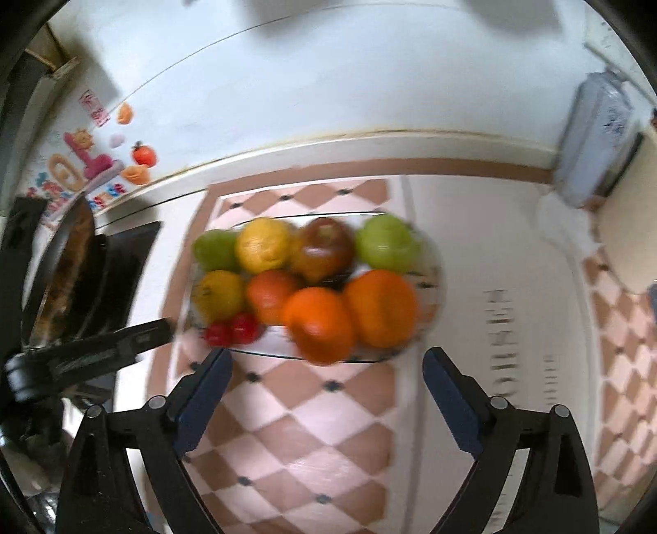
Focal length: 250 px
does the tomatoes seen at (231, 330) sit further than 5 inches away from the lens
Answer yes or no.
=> Yes
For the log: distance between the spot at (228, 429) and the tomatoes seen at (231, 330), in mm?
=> 113 millimetres
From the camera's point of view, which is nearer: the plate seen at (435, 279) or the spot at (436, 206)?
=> The plate seen at (435, 279)
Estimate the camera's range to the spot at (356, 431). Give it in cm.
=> 20.4 centimetres
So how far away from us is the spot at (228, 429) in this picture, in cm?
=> 22.4 centimetres
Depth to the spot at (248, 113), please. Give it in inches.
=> 11.5 inches
